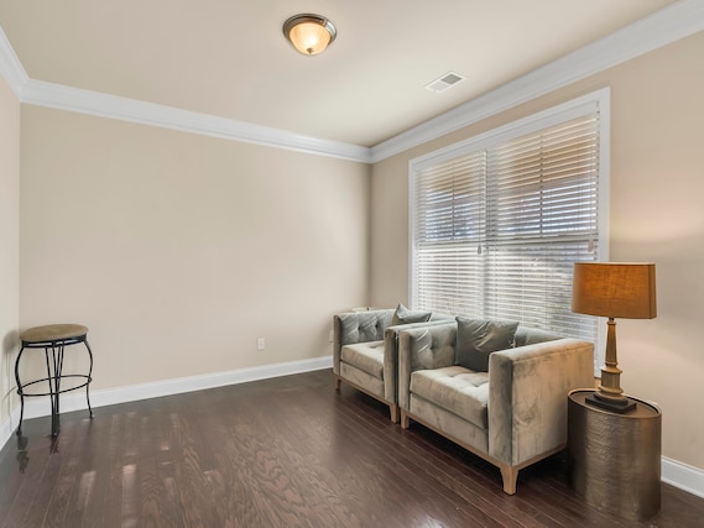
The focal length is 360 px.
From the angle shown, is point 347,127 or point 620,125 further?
point 347,127

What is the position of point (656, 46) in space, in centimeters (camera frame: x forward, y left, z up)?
(231, -190, 136)

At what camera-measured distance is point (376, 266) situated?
4822mm

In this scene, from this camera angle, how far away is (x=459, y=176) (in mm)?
3727

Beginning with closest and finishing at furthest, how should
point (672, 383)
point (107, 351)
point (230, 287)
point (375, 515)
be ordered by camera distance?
1. point (375, 515)
2. point (672, 383)
3. point (107, 351)
4. point (230, 287)

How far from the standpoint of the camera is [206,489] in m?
2.07

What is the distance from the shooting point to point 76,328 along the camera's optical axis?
2835 mm

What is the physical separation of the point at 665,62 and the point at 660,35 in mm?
169

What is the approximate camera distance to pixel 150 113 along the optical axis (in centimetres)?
339

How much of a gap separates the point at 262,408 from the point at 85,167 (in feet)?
8.94

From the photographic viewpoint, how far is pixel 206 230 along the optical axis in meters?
3.72

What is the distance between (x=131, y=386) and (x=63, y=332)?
0.90 meters

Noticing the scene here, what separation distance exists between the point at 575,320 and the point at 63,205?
434cm

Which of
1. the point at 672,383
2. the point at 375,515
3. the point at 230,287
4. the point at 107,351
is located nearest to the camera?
the point at 375,515

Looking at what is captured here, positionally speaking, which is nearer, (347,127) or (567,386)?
(567,386)

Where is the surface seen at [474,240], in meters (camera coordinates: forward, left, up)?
(3.58, -1.20, 0.23)

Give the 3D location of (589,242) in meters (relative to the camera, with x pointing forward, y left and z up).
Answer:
(2.65, -1.71, 0.15)

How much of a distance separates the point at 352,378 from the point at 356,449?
0.95 metres

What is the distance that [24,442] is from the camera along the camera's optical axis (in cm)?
255

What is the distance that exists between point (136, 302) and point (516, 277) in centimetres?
353

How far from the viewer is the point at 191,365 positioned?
364 cm

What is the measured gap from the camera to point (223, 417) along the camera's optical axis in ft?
9.95

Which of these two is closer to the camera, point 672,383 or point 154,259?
point 672,383
